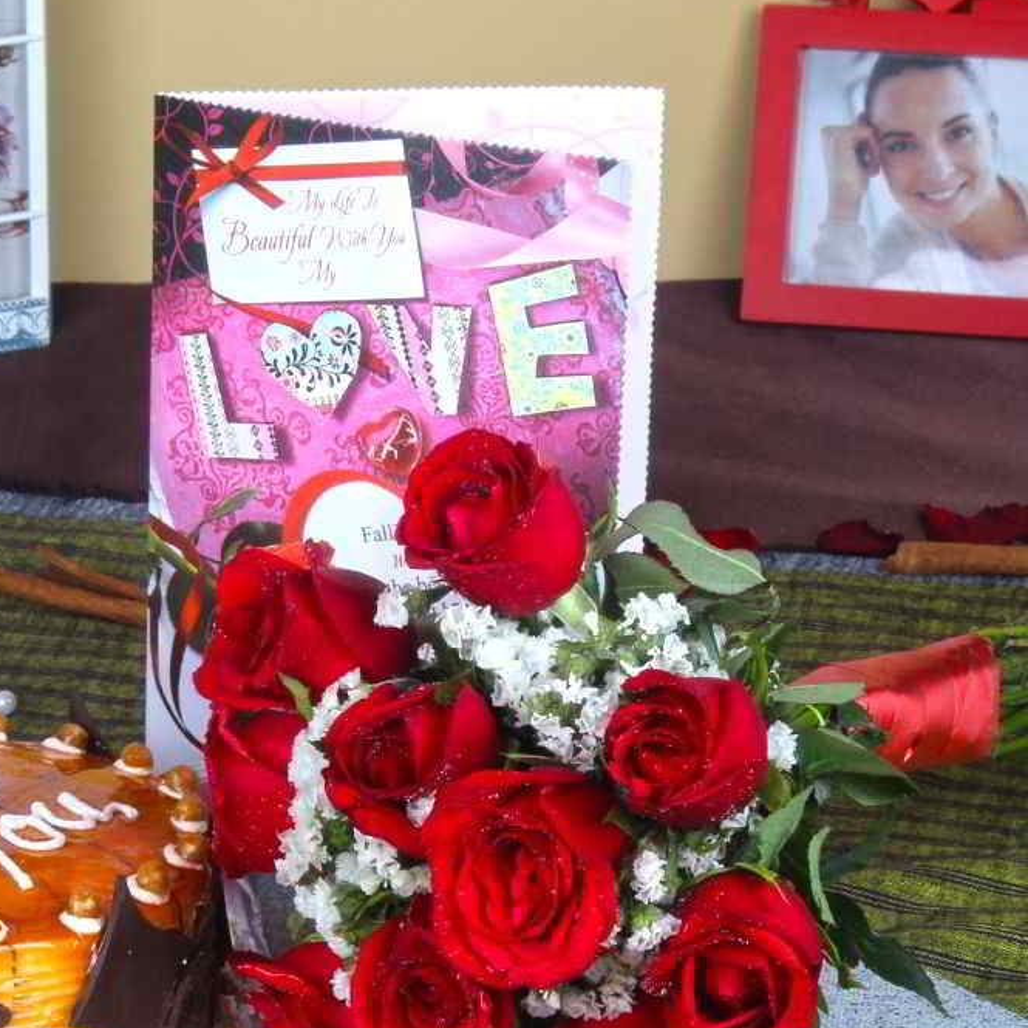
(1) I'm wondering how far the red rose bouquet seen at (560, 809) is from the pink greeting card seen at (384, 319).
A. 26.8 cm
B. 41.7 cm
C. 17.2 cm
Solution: A. 26.8 cm
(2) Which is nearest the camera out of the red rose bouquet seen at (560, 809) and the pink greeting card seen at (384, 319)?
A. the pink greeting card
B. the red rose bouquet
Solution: B. the red rose bouquet
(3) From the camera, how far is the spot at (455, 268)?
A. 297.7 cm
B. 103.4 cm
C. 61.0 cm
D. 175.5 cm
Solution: B. 103.4 cm
